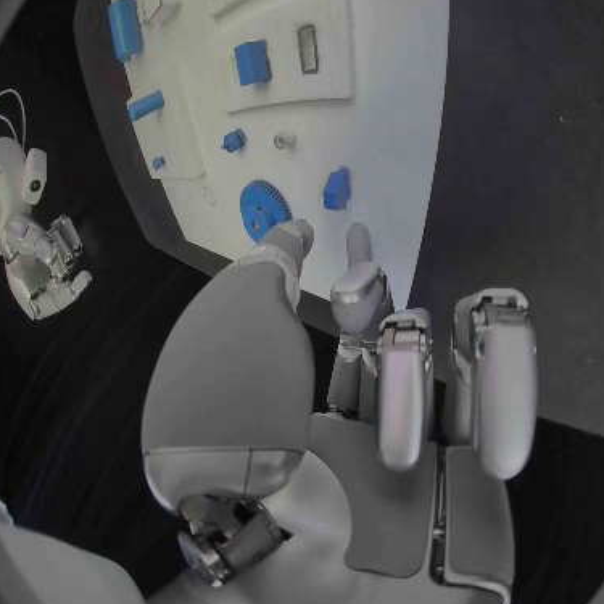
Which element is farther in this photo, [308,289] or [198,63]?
[308,289]

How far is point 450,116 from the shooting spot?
0.291ft

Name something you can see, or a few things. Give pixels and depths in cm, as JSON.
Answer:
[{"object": "gear", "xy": [264, 206], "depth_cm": 19.7}]

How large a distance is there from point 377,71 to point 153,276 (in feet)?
4.339

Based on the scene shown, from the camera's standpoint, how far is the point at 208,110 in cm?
17.4

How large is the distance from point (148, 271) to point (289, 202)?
1231 millimetres

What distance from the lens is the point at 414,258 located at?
0.538ft

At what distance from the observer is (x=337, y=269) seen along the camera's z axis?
22.4cm

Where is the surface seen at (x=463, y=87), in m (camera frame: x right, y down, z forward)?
(0.084, -0.092, 0.075)

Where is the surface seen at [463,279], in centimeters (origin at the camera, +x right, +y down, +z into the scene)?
(13.2, -1.4, 15.1)

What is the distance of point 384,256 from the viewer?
0.592 feet

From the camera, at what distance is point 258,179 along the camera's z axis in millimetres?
199

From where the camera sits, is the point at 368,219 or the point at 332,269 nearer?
the point at 368,219

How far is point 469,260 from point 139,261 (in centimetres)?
133.2

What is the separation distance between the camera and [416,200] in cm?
13.3

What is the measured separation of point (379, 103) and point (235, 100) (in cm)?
11.4

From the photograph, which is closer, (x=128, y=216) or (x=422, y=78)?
(x=422, y=78)

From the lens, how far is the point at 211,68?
141mm
